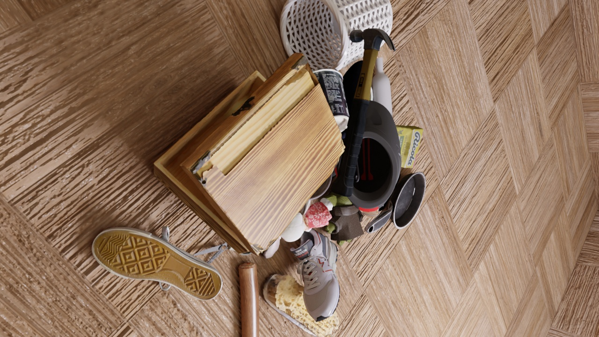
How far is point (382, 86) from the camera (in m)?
1.19
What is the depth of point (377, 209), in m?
1.15
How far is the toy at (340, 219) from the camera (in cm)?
112.9
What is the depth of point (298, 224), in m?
0.94
